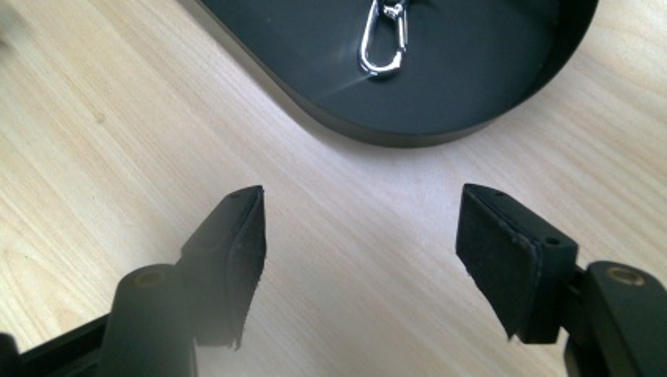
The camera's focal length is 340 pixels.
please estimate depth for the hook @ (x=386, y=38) 17.2 centimeters or so.
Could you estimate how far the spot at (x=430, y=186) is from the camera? 16.5 centimeters from the camera.
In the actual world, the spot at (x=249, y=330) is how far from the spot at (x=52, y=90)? 16.6 centimeters or so.
